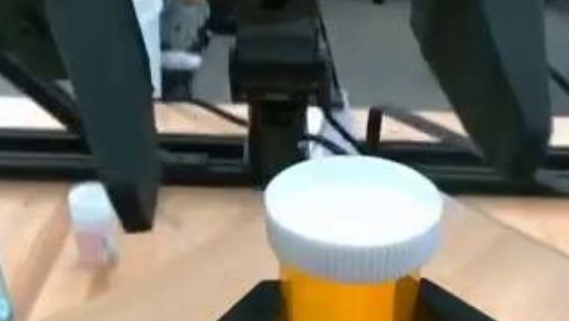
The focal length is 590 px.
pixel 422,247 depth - 0.080 m
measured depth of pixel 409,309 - 0.091 m
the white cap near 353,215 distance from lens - 0.082 m
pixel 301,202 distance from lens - 0.085 m
